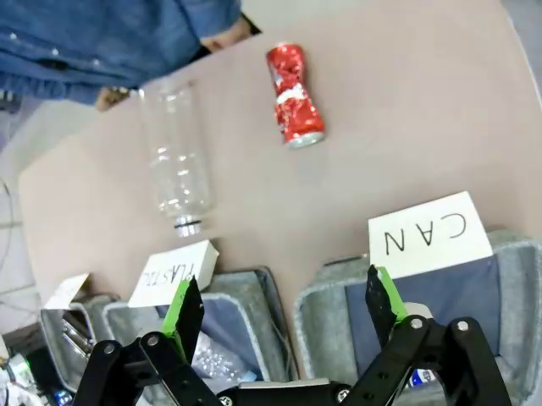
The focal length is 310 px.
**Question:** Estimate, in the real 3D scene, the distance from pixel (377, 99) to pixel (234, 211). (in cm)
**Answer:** I get 25.4 centimeters.

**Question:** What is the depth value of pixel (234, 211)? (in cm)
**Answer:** About 45.3 centimeters from the camera.

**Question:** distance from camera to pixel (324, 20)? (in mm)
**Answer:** Depth: 371 millimeters.

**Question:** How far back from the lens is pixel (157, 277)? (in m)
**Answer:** Estimated at 0.434 meters.

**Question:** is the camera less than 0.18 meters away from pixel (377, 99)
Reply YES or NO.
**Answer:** NO.

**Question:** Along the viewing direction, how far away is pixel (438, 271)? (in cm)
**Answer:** 33.5 centimeters from the camera.

